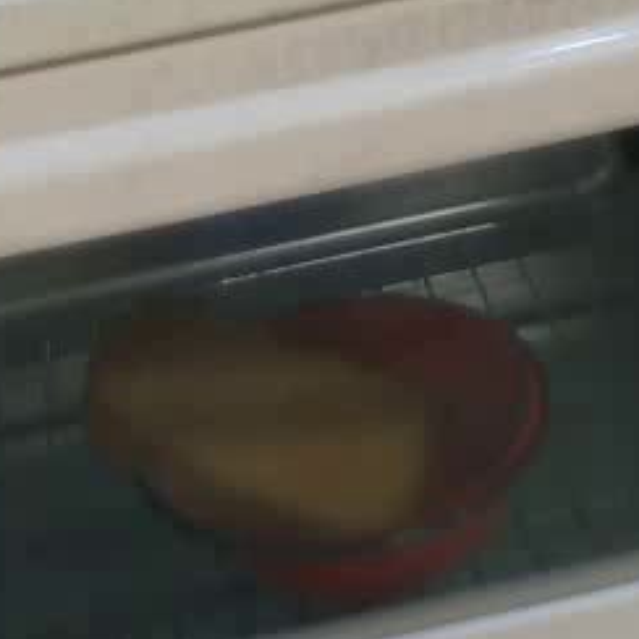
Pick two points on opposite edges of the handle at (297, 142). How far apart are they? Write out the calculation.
Real size ≈ 2.4 cm
Edge pixels: (287, 89), (308, 192)
Size in pixels = √((308 − 287)² + (192 − 89)²) = 105 px
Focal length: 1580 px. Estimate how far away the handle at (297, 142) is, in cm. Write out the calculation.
Depth = focal length × real size ÷ size in pixels = 1580 × 2.4 ÷ 105 = 36.1 cm
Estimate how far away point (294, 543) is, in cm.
51.2
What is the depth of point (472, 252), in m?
0.469
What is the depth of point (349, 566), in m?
0.520
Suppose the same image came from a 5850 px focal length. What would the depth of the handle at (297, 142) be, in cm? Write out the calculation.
Depth = focal length × real size ÷ size in pixels = 5850 × 2.4 ÷ 105 = 133.7 cm
